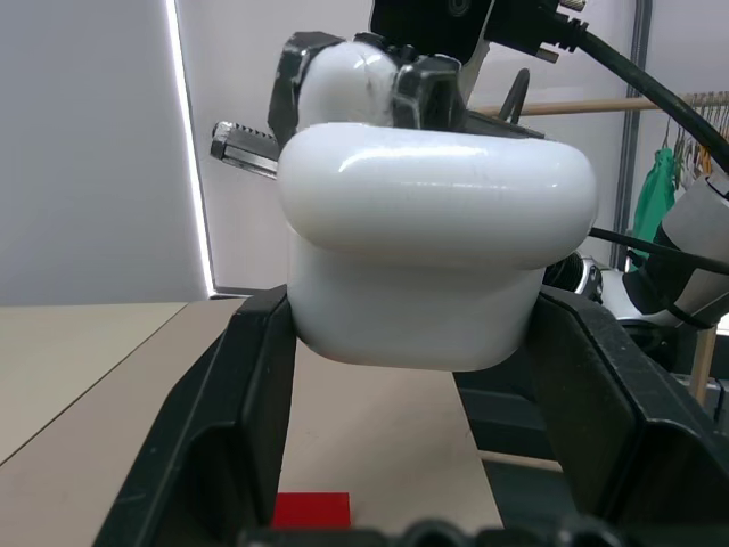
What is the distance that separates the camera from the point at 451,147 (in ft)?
0.225

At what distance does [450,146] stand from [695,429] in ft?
0.166

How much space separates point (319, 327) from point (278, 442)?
0.88 inches

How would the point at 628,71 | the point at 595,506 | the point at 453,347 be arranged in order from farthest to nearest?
the point at 628,71
the point at 453,347
the point at 595,506

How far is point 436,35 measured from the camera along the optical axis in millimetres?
153

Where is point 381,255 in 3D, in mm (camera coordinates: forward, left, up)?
(73, -3, 3)

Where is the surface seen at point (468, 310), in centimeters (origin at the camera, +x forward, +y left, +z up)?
(8.4, -2.0, -0.6)

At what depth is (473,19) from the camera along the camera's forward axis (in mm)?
150

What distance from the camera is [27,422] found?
0.408 metres

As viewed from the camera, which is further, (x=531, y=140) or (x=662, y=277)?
(x=662, y=277)

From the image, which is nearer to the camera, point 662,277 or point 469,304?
point 469,304

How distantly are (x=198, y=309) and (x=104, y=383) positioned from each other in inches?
8.92

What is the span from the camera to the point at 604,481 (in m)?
0.065

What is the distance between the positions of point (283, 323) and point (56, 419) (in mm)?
437

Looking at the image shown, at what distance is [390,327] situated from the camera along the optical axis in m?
0.087

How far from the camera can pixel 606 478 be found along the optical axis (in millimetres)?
64

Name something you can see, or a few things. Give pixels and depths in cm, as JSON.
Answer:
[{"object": "case", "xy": [433, 262], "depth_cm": 7.3}]

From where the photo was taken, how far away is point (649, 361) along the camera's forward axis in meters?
0.065
